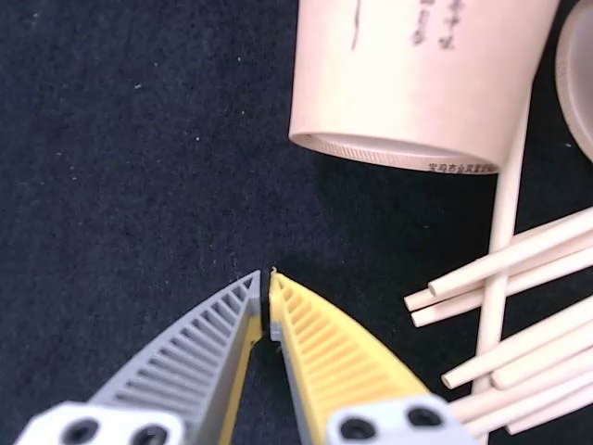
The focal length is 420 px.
Taking 3.4 inches as the threshold, is the point at (126, 306) beyond it from the camera? Write 1 for yes and 0 for no.
1
Taking 4 inches as the threshold, is the point at (439, 253) beyond it from the camera? Write 1 for yes and 0 for no.
1
Taking 3 inches as the threshold, is the point at (174, 163) beyond it from the camera? Write 1 for yes and 0 for no.
1
Taking 2.5 inches as the threshold, is the point at (536, 294) beyond it from the camera? Write 1 for yes and 0 for no.
1
Taking 11 inches as the threshold, is the point at (550, 175) beyond it from the camera? Write 1 for yes and 0 for no.
0
Taking 11 inches as the threshold, is the point at (44, 265) beyond it from the camera? Write 1 for yes and 0 for no.
0
In this image, is the point at (578, 136) over 4 inches away from the camera? Write 1 for yes and 0 for no.
1
Could you work out the distance between the point at (439, 253) and the point at (536, 294)? Answer in a sentence.
It comes to 1.4 inches.
